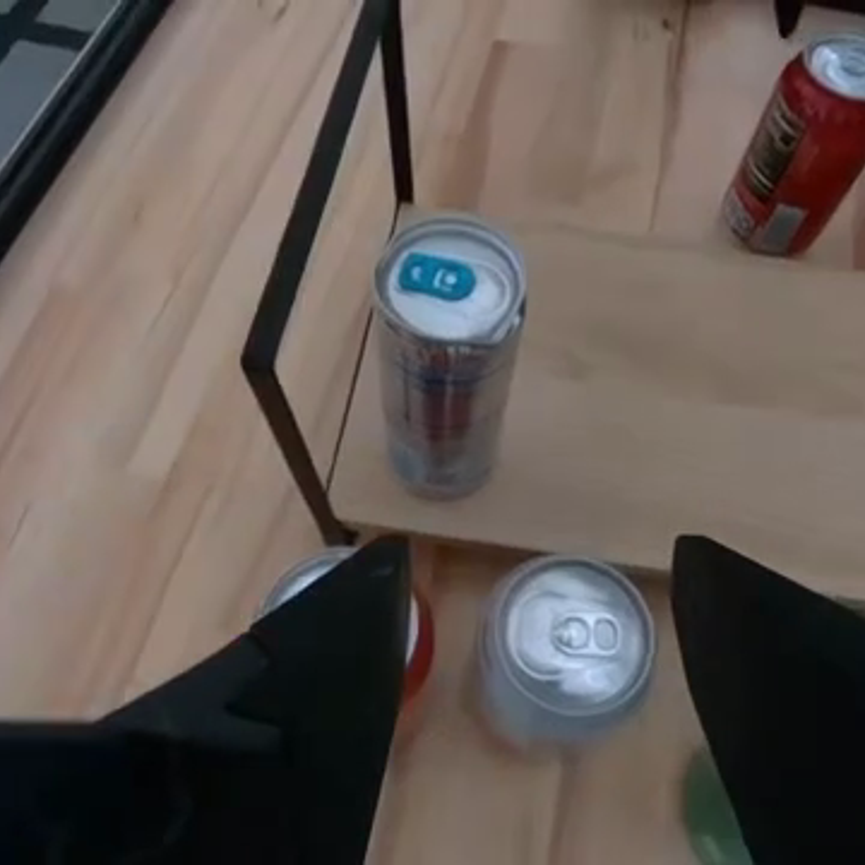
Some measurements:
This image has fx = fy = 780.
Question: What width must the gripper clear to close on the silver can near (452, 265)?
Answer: around 0.047 m

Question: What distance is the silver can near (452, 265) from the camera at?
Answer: around 0.264 m

